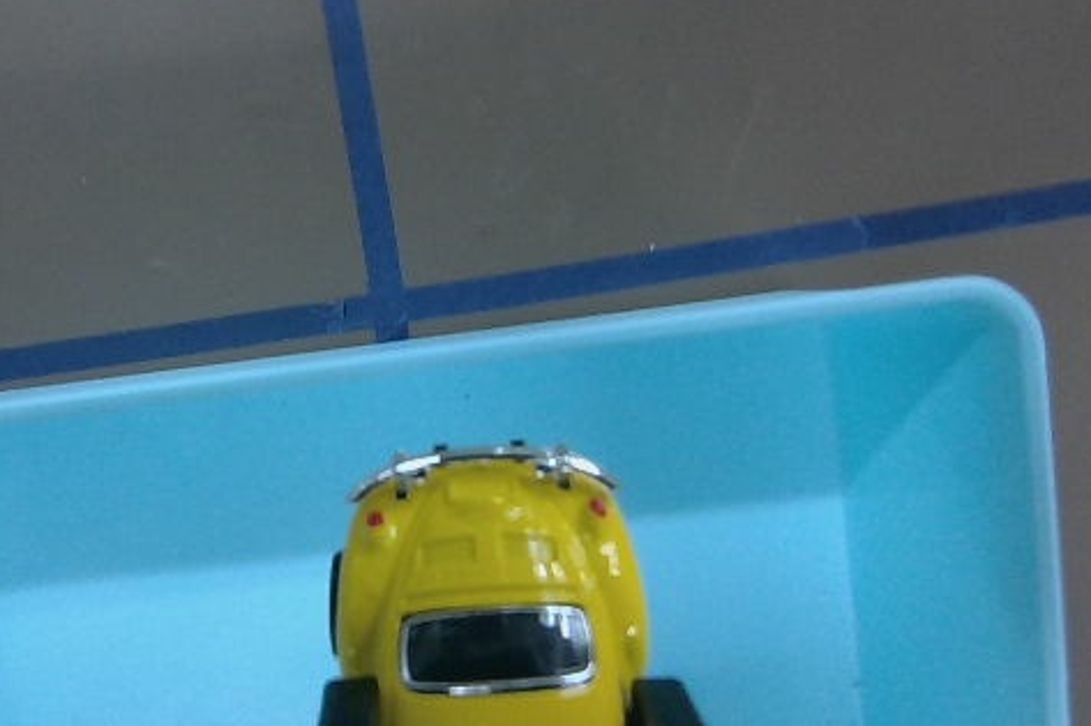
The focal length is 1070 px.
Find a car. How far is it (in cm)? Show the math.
Location: (492, 600)
Edge pixels: (342, 676), (642, 676)
Size in the image = 642 - 342 = 300 px
Actual size ≈ 4.5 cm
Depth = focal length × actual size / size in the image = 1070 × 4.5 / 300 = 16.1 cm
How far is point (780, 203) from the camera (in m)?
0.30
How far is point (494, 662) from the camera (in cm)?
14.8
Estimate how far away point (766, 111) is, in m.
0.30
